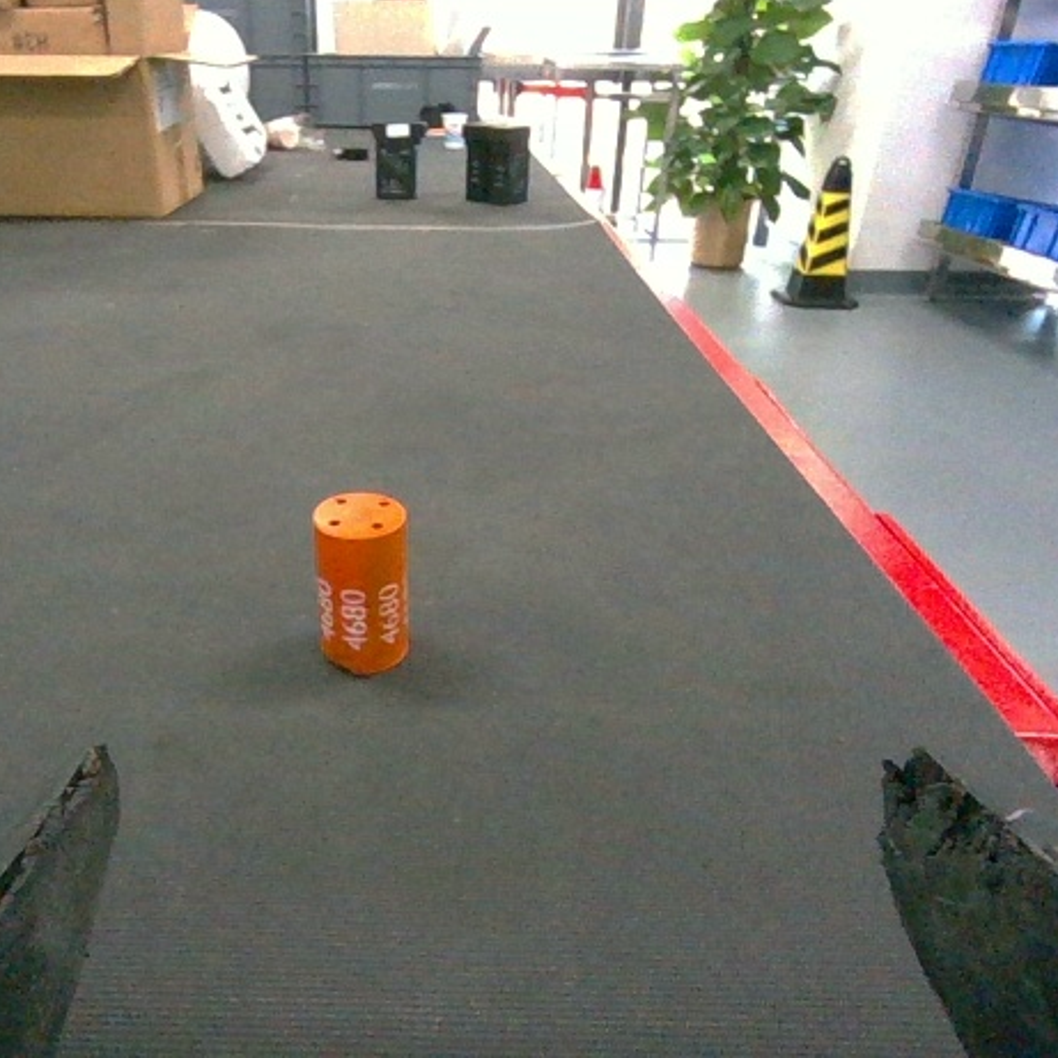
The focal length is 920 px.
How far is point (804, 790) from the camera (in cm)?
38.3
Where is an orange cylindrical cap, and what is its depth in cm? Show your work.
Location: (359, 524)
Edge pixels: (358, 492), (364, 673)
Apparent size = √((364 - 358)² + (673 - 492)²) = 181 px
Actual size ≈ 8.8 cm
Depth = focal length × actual size / apparent size = 920 × 8.8 / 181 = 44.7 cm
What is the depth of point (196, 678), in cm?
44.8
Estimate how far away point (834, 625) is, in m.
0.489
